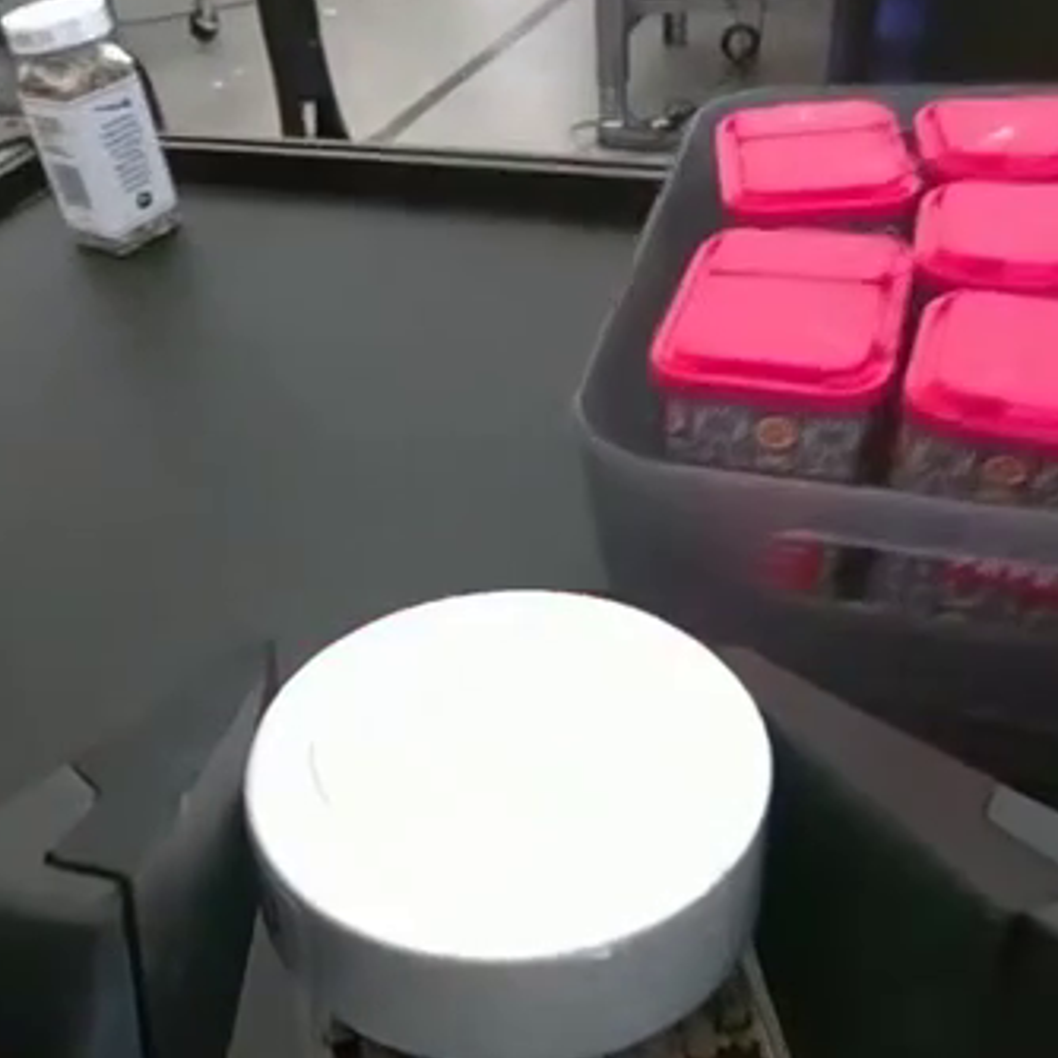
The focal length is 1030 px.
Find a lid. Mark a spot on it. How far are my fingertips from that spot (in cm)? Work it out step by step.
Where the fingertips would meet: pixel (508, 681), depth ≈ 10.9 cm
Lid: pixel (508, 771), depth ≈ 8.2 cm
Forward = object depth - fingertip depth = 8.2 - 10.9 = -2.7 cm
Right of the fingertips ≈ -0.3 cm
Down from the fingertips ≈ 0.3 cm
Straight-line distance = √(forward² + right² + down²) = √((-2.7)² + (-0.3)² + 0.3²) = 2.7 cm
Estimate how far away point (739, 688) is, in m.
0.09
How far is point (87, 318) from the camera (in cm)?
46.3
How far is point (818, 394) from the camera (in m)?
0.20
